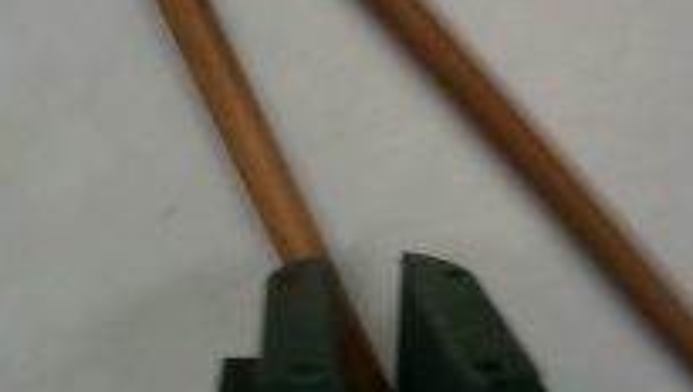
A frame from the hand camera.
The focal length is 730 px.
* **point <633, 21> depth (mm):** 126
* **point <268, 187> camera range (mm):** 113
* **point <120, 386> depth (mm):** 108
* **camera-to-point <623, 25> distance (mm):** 125
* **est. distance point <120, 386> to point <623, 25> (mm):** 99
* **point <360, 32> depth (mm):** 120
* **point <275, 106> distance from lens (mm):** 117
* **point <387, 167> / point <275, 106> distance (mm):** 20
